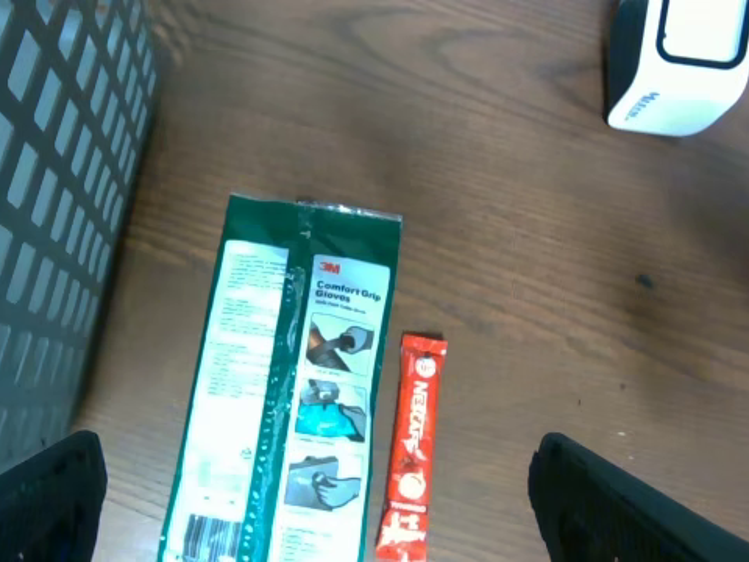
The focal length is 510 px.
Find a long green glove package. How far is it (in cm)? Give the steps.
Position in the image: (270, 484)
Endpoints: (195, 377), (375, 397)
Size in the image = √((375 − 195)² + (397 − 377)²) = 181 px
Actual size ≈ 13.1 cm
Distance = focal length × actual size / size in the image = 510 × 13.1 / 181 = 36.9 cm
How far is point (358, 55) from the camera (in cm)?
44.9
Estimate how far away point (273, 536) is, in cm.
33.4
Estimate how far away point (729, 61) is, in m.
0.391
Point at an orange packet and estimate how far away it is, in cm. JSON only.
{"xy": [392, 540], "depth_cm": 34.4}
